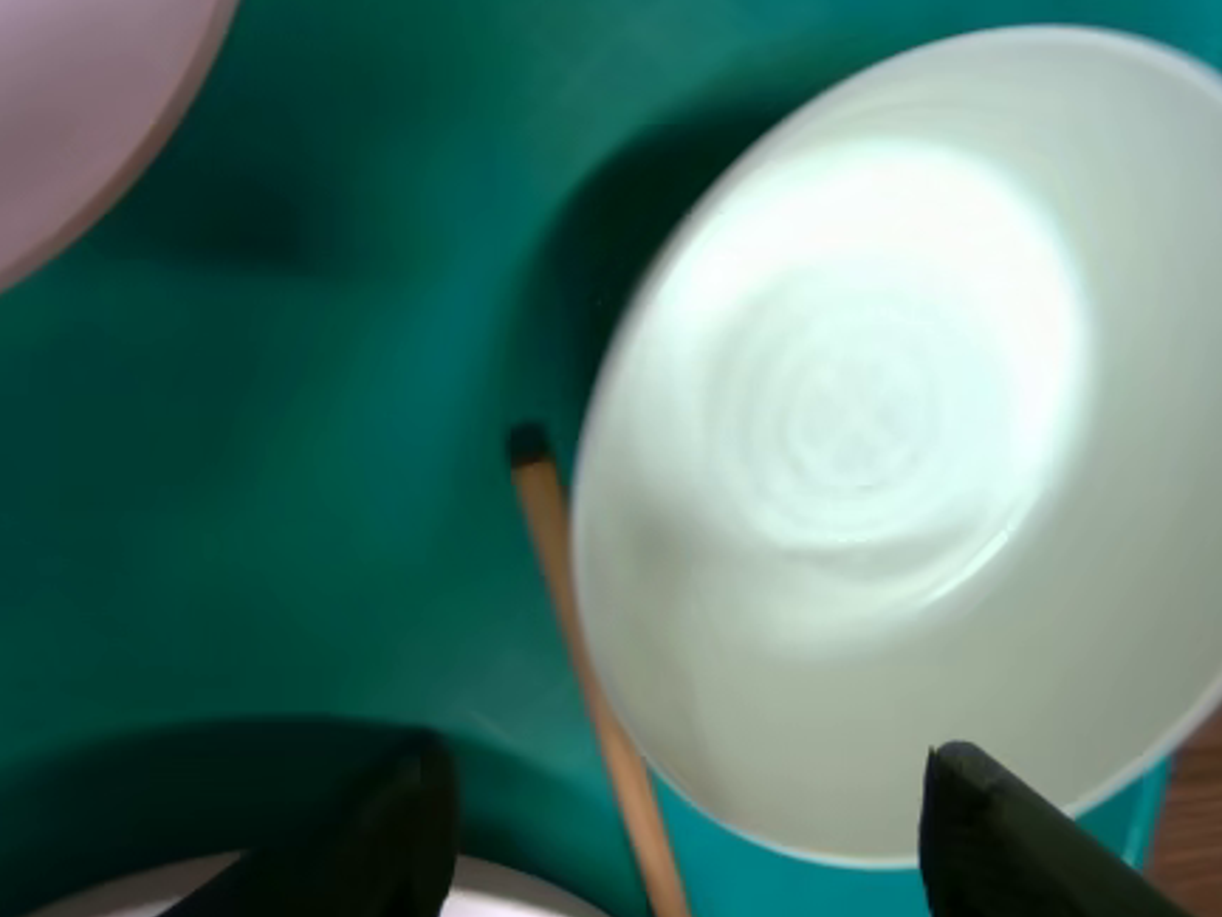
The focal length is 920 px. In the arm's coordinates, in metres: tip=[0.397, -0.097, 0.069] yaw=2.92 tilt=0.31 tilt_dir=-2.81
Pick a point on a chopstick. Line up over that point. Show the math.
Chopstick: pixel (531, 461)
Going straight down, the gripper lands at: (637, 663)
Error right in the picture ≈ -0.008 m
Error up in the picture ≈ 0.015 m
Picture right, in the arm's axes = (cos(yaw), sin(yaw)) = (cos(2.92), sin(2.92)) = (-0.976, 0.220)
Picture up, in the arm's axes = (-sin(yaw), cos(yaw)) = (-0.220, -0.976)
Move = error right × picture right + error up × picture up = -0.008 × (-0.976, 0.220) + 0.015 × (-0.220, -0.976) = (0.005, -0.016) m
Goal = tip + move = (0.397, -0.097) + (0.005, -0.016) = (0.402, -0.113) m
Distance to move = √(0.005² + (-0.016)²) = 0.017 m
Lined up before the move (within 0.02 m)? 0.017 < 0.02, so yes
